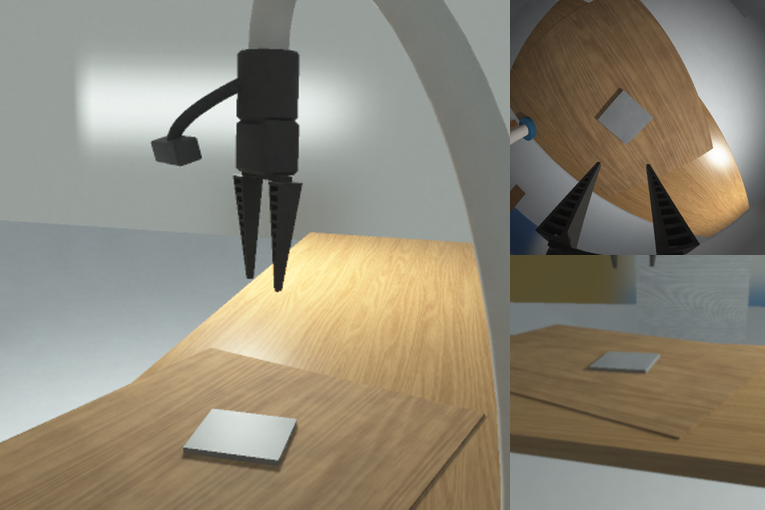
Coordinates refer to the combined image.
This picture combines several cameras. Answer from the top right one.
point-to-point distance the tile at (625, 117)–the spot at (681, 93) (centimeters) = 16.7
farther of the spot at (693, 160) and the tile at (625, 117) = spot at (693, 160)
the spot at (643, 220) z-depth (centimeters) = 136.5
